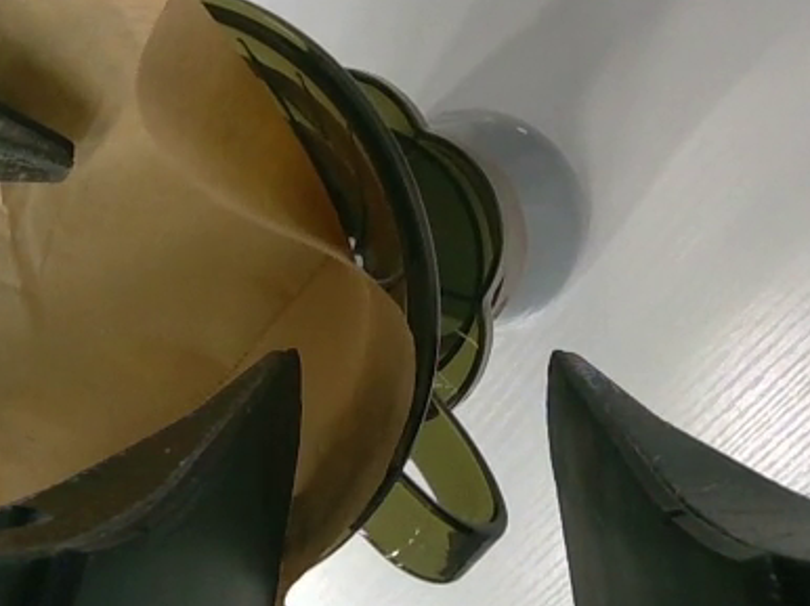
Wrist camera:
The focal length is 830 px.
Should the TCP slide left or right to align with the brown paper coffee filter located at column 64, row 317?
left
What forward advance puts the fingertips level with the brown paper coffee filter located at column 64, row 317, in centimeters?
1.3 cm
